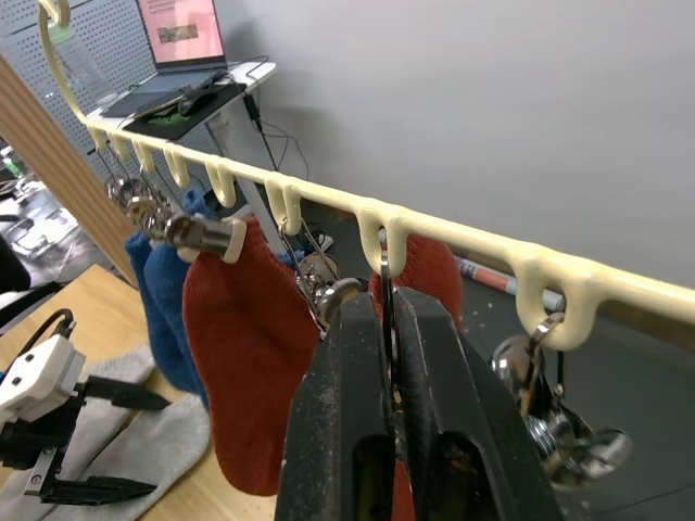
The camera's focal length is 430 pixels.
Which is the far one, the surface at <518, 25> or the surface at <65, 434>? Reply in plain English. Out of the surface at <518, 25> and the surface at <65, 434>, the one further from the camera is the surface at <518, 25>.
Farther one, the surface at <88, 202> or the surface at <190, 97>? Reply in plain English. Of the surface at <88, 202> and the surface at <190, 97>, the more distant from the viewpoint is the surface at <190, 97>.
Estimate the camera's range to the surface at <196, 313>. I need it in m. Reply in plain English. The surface at <196, 313> appears at a camera distance of 0.194 m.
From this vantage point, how far off is the surface at <431, 371> in m? Reply in plain English. From where the picture was taken, the surface at <431, 371> is about 0.067 m away.
How far into the scene is the surface at <124, 341>, counting from the camera in m? Reply in plain English. From the viewpoint of this photo, the surface at <124, 341> is 0.470 m away.
Find the distance between the surface at <196, 313> and the surface at <88, 202>. I need it in m. Reply in plain English. Measured point to point, the surface at <196, 313> and the surface at <88, 202> are 0.359 m apart.
